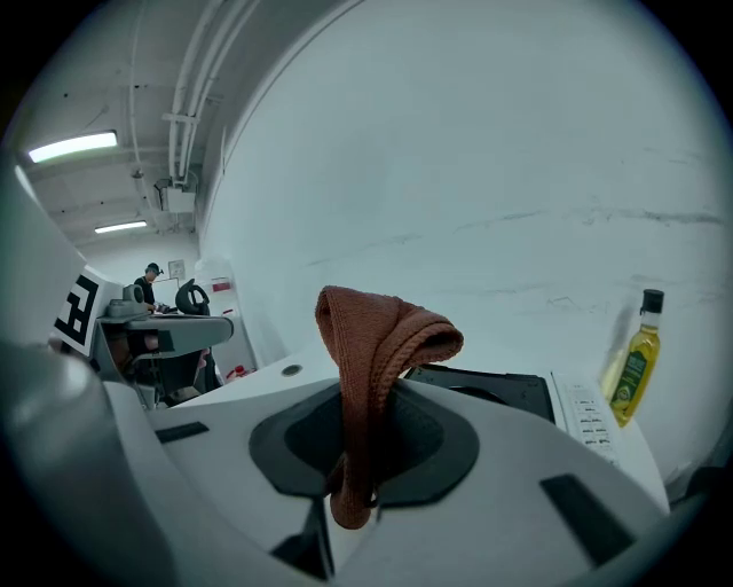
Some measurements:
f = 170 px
From the look of it, the brown cloth at pixel [377, 344] is 9.4 cm from the camera.
The surface at [254, 364] is at a depth of 121.2 cm.
The depth of the surface at [317, 145] is 39.9 cm.
